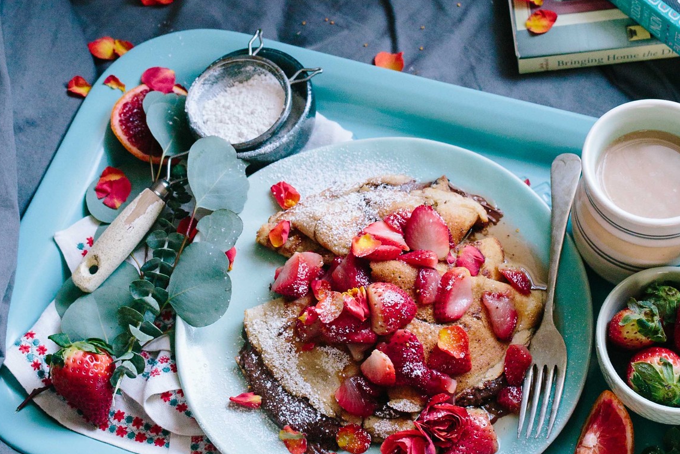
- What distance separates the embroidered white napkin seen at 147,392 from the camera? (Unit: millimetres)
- 776 mm from the camera.
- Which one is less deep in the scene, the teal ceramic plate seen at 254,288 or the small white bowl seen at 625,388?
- That's the small white bowl.
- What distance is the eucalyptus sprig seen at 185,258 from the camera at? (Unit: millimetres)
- It's 774 mm away.
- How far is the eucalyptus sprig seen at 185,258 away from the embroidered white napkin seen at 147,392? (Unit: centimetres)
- They're about 8.8 cm apart.
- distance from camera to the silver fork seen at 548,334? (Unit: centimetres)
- 74.4 cm or so.
